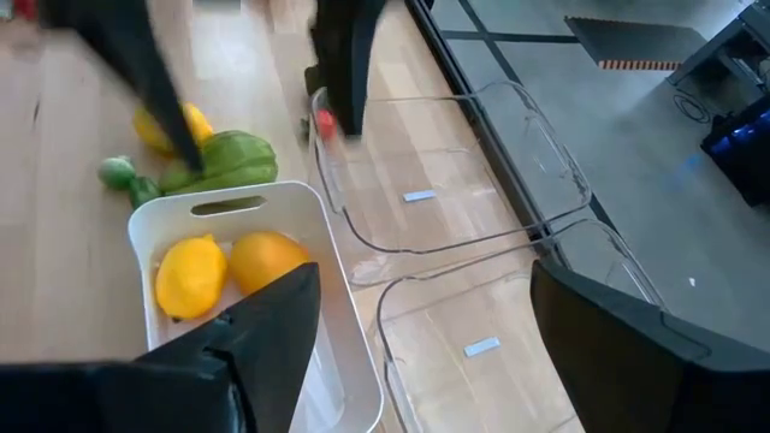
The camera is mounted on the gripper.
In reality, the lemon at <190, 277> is 49 millimeters wide.
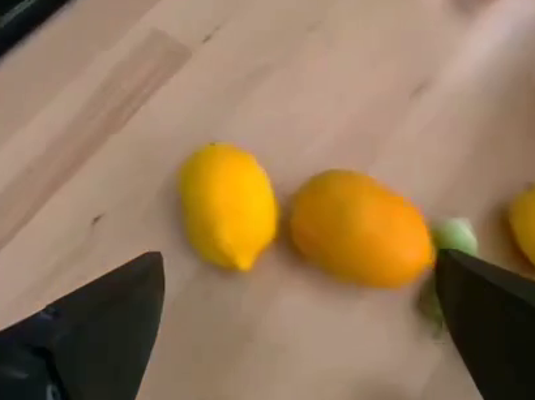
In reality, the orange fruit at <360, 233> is 52 millimeters wide.
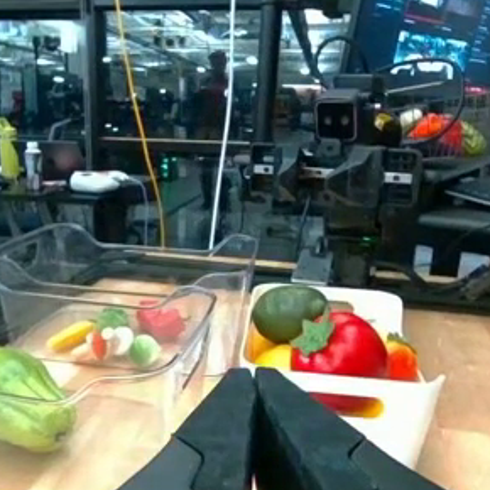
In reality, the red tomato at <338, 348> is 59 millimeters wide.
